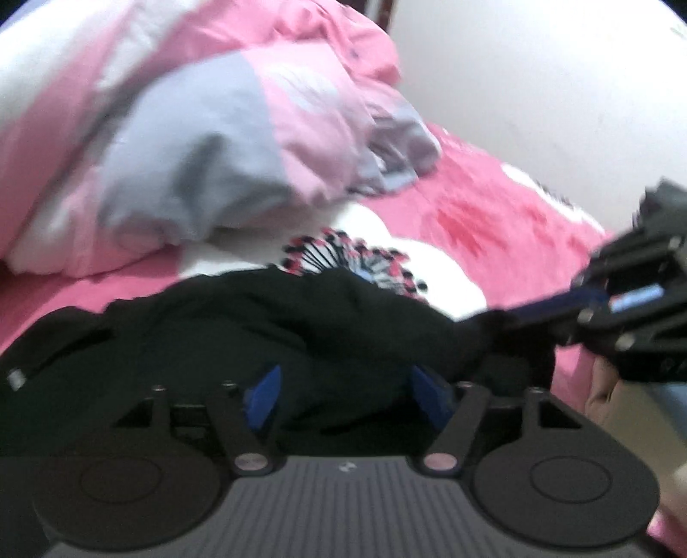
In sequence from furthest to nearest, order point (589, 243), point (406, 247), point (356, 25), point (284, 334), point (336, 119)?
point (356, 25), point (589, 243), point (406, 247), point (336, 119), point (284, 334)

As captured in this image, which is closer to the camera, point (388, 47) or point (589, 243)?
point (589, 243)

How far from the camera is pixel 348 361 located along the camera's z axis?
0.149 m

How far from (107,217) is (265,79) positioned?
0.146 meters

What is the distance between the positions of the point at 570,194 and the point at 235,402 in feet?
4.318

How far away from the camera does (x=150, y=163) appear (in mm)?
163

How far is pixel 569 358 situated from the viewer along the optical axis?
23.0cm

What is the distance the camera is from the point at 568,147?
884 millimetres

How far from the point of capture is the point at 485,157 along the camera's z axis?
0.540m

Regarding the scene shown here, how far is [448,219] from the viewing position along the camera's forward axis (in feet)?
1.117

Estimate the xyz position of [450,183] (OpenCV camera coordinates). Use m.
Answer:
(0.145, -0.151, 0.411)

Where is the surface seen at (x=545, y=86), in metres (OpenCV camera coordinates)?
(0.743, -0.770, 0.836)

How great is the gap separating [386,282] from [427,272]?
4.4 cm

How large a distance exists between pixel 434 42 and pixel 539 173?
0.744 metres

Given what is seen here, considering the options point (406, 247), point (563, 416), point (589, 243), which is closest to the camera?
point (563, 416)

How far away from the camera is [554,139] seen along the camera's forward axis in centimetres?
91.4

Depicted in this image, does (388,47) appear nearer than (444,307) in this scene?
No

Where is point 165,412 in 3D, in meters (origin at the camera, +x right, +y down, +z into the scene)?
(-0.049, 0.033, 0.074)

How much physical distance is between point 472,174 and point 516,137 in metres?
0.865

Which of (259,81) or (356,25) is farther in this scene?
(356,25)

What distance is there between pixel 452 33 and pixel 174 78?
138.7cm

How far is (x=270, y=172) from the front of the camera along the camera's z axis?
184mm

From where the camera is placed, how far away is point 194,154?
169mm
